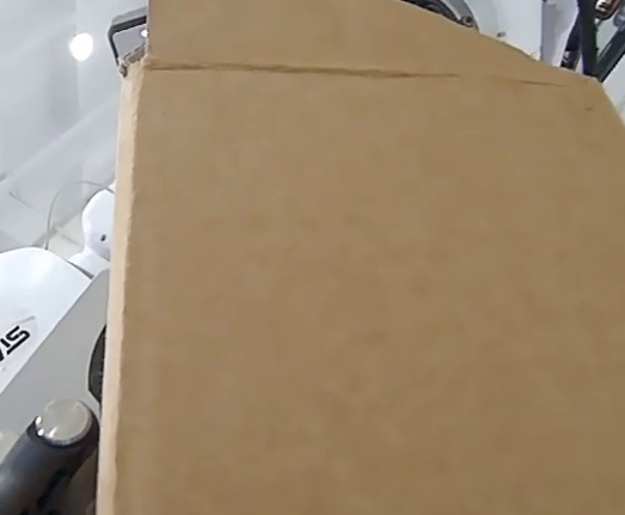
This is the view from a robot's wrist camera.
Q: Can you tell if the spot at column 146, row 299 is closer to the camera than the spot at column 426, row 152?
A: Yes
Q: Camera distance of the spot at column 396, row 249? (Unit: inches)
A: Around 3.0 inches
Q: What's the distance from my viewpoint to the spot at column 504, row 185? (Unit: inches)
A: Around 3.4 inches
Q: What's the depth to the spot at column 301, row 464? (Unit: inches)
A: Around 2.3 inches
Q: how far away is the spot at column 528, row 390 from the camera in this shot
(Unit: inches)
A: Around 2.7 inches
Q: From the camera, how far is the spot at column 276, row 206? (Unit: inches)
A: Around 3.0 inches
